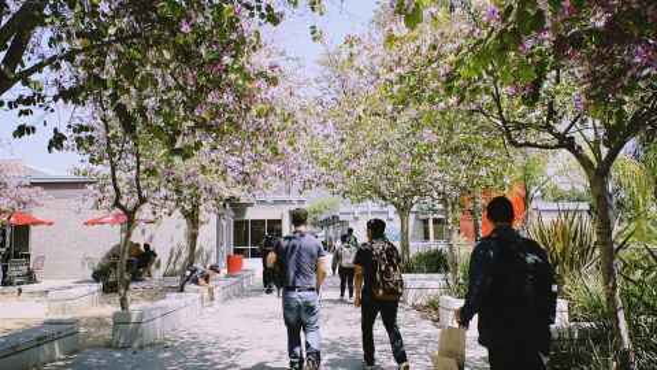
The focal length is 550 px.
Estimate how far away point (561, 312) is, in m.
7.316
